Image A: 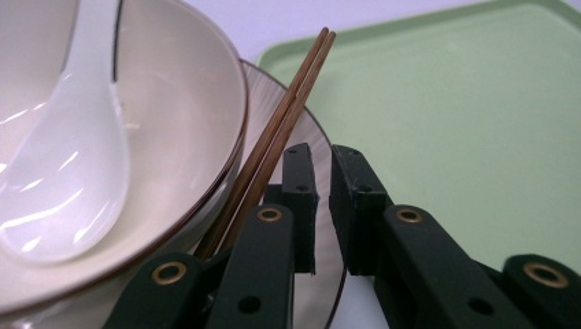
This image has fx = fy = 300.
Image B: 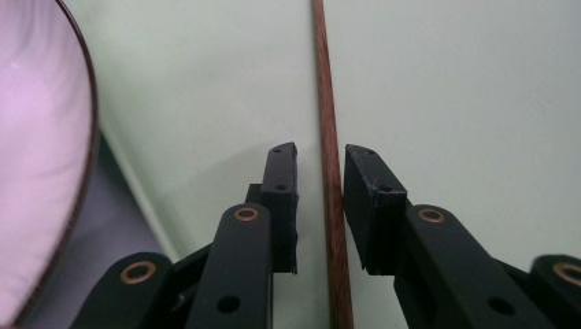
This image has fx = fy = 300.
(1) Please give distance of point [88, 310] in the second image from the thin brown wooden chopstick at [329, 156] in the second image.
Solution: approximately 8.7 cm
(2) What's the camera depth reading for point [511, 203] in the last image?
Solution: approximately 13.8 cm
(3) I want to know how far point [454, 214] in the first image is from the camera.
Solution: approximately 17.2 cm
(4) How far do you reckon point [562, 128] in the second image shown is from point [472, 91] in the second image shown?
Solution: approximately 5.7 cm
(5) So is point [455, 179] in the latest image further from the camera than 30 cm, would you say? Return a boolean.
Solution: false
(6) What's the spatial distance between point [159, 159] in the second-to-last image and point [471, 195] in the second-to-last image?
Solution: approximately 17.8 cm
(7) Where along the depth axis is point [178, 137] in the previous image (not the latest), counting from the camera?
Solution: approximately 13.4 cm
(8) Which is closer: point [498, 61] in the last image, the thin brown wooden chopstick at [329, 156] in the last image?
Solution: the thin brown wooden chopstick at [329, 156] in the last image
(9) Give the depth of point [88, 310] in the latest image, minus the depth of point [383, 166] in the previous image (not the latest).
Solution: -13.1 cm
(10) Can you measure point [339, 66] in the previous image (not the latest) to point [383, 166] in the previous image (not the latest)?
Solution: approximately 8.4 cm
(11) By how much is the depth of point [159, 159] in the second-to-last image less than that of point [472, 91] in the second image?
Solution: 2.5 cm
